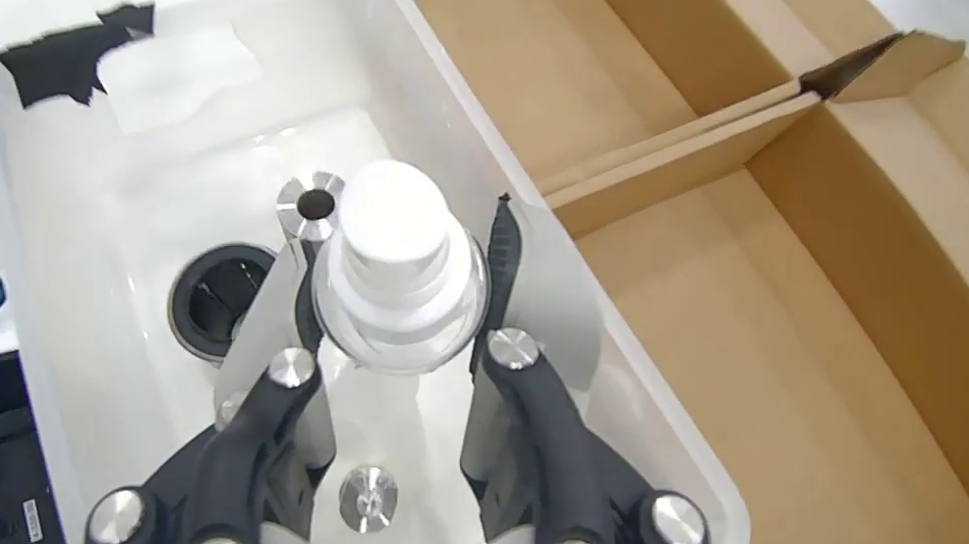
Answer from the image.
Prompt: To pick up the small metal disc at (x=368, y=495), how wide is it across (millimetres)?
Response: The small metal disc at (x=368, y=495): about 28 millimetres.

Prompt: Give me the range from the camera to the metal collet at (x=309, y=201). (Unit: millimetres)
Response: I'd estimate 237 millimetres.

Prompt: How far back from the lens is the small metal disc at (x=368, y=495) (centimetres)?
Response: Estimated at 23.6 centimetres.

